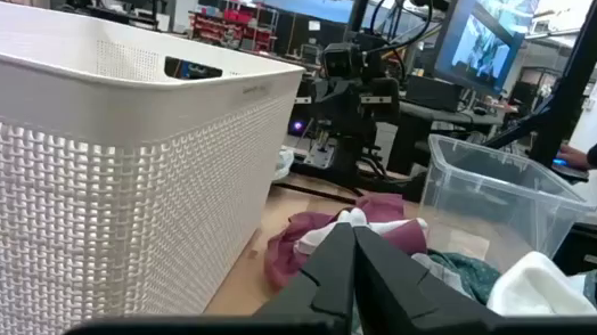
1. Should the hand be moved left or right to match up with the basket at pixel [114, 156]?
left
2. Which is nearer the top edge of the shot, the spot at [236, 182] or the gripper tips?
the spot at [236, 182]
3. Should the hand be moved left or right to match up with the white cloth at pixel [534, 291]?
right
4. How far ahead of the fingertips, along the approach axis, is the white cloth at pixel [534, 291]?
11.3 cm
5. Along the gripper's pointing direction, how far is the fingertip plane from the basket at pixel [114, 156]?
4.1 cm
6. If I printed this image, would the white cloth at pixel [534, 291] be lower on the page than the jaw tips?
yes
